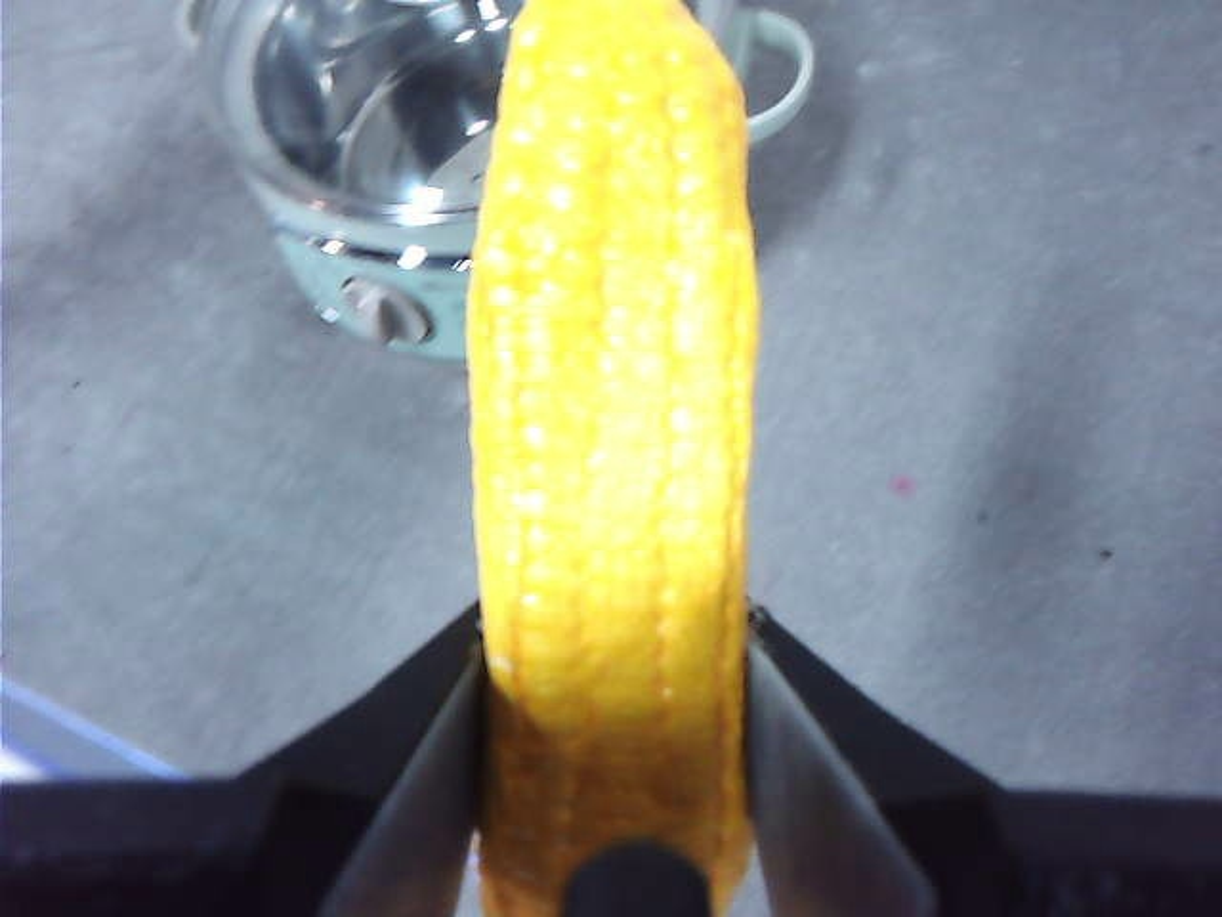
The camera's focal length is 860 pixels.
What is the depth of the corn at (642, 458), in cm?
9.9
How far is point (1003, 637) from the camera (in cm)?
37.1
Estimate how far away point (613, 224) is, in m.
0.10
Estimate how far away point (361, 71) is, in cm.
47.0
